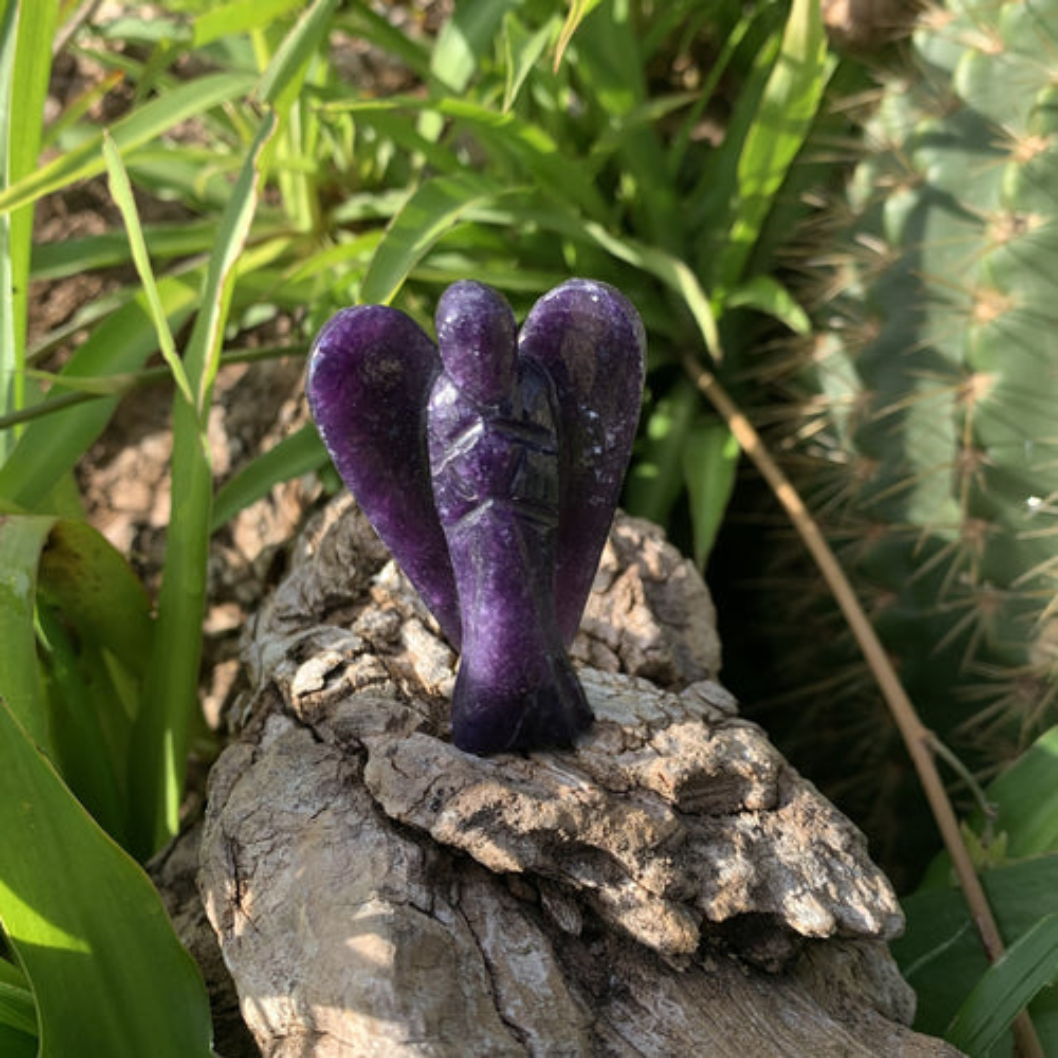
Now find how far the angel's head at 477,341 is from the purple fluorite angel figurine at 489,479. (in inches) A rough figure will do.
Answer: 1 inch or so.
The purple fluorite angel figurine or the broad green leaf at 187,536: which one is nearer the camera?
Answer: The purple fluorite angel figurine is nearer the lens.
how far the angel's wing at 587,420 from the broad green leaf at 187,536
(in inches) A rough figure will do.
Answer: Approximately 3 inches.
Give me the depth of the angel's head. (in inches) A rough figure will do.
Answer: 12 inches.
I want to know how far the angel's wing at 587,420 is from the camera. (in inches) A rough figure will do.
Answer: 13 inches, roughly.
How much distance separates the camera from point 1033,767 in inches? A rough figure will do.
Answer: Depth: 15 inches.
What's the depth to point 318,767 in inches? A rough figure will do.
Answer: About 13 inches.
